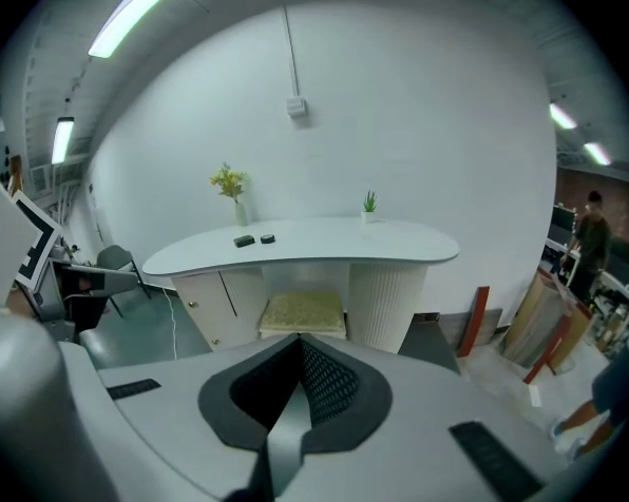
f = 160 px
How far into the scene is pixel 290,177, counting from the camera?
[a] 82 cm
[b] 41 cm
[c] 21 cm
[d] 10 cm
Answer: [a] 82 cm
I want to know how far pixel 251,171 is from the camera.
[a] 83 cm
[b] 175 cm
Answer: [a] 83 cm
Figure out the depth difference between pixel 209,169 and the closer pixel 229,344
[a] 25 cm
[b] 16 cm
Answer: [a] 25 cm
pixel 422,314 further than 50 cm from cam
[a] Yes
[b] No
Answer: [a] Yes
